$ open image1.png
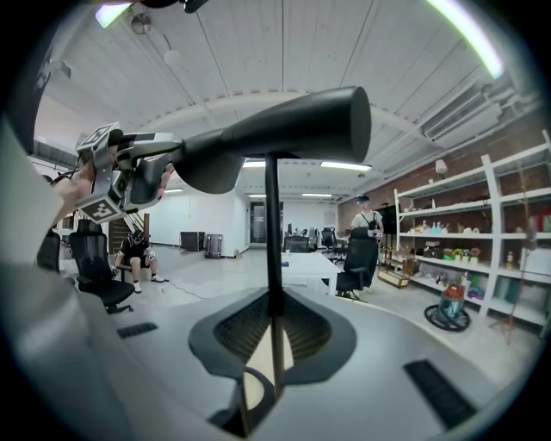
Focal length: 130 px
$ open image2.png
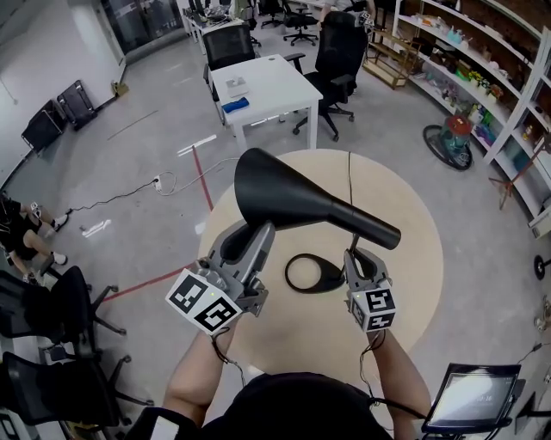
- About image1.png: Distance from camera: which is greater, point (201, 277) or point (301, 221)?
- Point (301, 221) is the farther one.
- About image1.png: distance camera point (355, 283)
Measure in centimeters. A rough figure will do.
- 120 cm or so.
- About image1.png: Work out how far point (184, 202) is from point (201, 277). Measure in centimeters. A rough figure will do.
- approx 304 cm
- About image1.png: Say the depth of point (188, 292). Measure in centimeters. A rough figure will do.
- About 181 cm from the camera.
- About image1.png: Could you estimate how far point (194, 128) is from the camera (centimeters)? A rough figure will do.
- 181 cm, roughly.
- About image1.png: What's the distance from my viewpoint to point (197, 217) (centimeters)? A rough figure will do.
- I'd say 414 cm.
